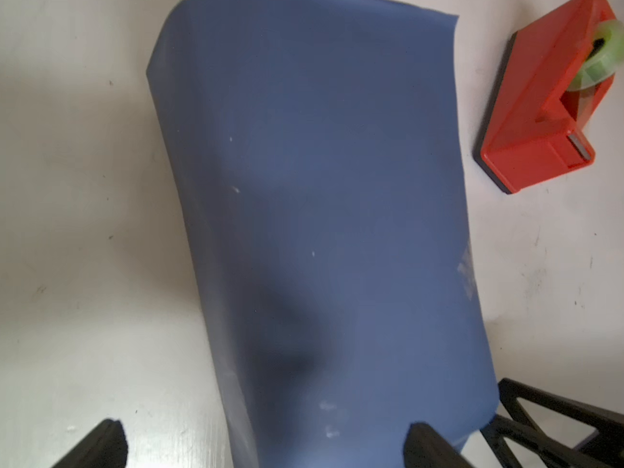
To be in line with the red tape dispenser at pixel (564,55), the fingertips should slide 25.2 cm right.
From the viewpoint of this photo, the red tape dispenser is 26.7 cm away.
Relative to where the jaws point in the wrist view, the red tape dispenser is 11.0 cm up.
